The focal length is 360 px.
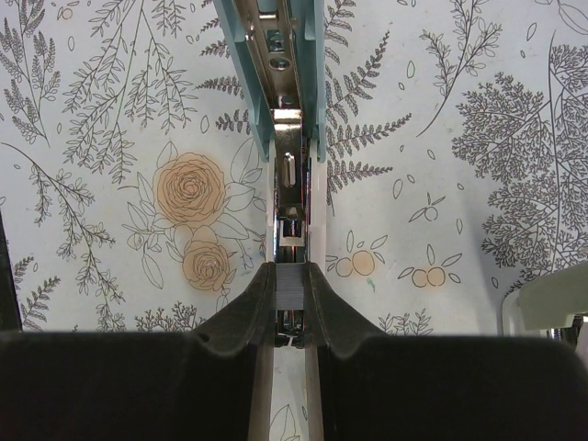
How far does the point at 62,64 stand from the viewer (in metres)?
0.198

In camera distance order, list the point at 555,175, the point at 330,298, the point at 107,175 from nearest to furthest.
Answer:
1. the point at 330,298
2. the point at 555,175
3. the point at 107,175

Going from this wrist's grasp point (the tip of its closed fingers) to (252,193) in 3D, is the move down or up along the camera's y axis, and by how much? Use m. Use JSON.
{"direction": "up", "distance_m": 0.035}

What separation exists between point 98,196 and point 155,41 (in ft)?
0.293

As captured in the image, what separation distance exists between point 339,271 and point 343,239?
0.054 feet

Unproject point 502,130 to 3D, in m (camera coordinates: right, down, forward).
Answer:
(0.102, -0.046, 0.175)

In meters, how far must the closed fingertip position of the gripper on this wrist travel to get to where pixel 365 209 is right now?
0.057

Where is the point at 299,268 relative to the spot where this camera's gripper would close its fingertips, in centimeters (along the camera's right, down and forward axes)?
(0.3, 0.0, 0.8)

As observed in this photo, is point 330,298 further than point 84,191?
No

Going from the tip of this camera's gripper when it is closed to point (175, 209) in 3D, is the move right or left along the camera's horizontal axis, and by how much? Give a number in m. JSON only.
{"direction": "left", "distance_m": 0.062}

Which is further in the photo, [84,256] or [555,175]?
[84,256]

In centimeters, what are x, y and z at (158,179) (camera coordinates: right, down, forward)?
(-7.3, -2.4, 19.4)

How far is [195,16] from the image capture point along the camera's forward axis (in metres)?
0.190

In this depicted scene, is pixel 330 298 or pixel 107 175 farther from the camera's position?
pixel 107 175

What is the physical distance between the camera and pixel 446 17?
17.6cm

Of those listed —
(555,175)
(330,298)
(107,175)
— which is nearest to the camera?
(330,298)

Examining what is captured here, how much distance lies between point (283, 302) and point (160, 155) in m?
0.104

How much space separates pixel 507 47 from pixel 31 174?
260 mm

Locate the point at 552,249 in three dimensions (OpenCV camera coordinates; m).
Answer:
(0.125, 0.012, 0.173)

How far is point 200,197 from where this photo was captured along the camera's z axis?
19.1 centimetres

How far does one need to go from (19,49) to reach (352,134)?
0.192m

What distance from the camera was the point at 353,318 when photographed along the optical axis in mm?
88

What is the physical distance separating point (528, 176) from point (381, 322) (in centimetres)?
10.1

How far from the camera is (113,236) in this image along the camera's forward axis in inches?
7.76

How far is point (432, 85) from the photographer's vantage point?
0.178 metres

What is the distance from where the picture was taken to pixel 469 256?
0.178 metres

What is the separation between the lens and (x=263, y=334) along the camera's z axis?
0.265 ft
